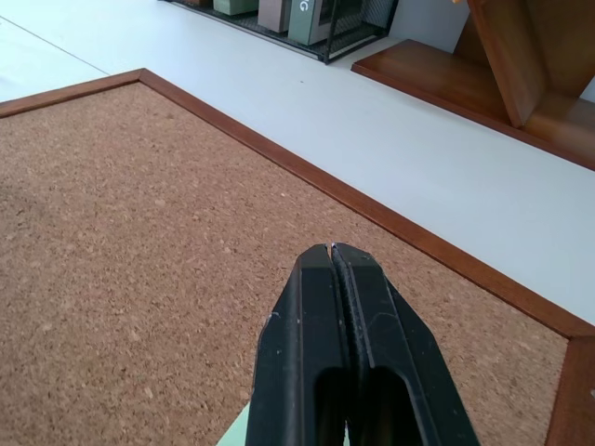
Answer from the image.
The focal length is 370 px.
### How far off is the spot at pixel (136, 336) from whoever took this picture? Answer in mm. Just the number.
153

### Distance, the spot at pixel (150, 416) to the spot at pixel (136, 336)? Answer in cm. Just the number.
3.4

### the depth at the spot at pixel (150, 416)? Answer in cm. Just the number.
13.2

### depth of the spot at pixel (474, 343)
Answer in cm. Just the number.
17.2

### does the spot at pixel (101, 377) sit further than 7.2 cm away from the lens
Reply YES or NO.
YES.

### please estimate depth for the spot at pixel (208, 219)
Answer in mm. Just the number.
208

